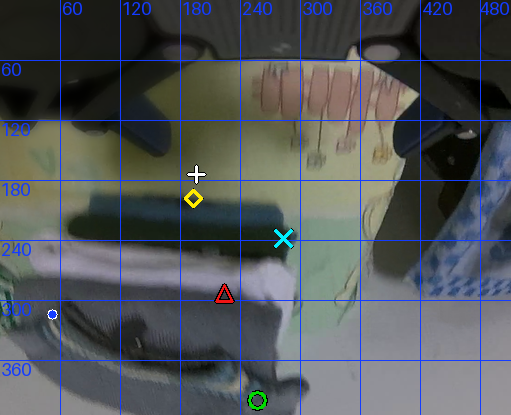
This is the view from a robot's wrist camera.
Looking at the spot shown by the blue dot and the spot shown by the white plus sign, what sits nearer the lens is the spot shown by the blue dot.
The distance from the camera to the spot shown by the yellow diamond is 0.330 m.
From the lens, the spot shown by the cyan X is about 0.274 m away.
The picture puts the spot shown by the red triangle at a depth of 0.224 m.
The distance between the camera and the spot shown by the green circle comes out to 0.203 m.
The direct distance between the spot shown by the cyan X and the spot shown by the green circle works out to 0.127 m.
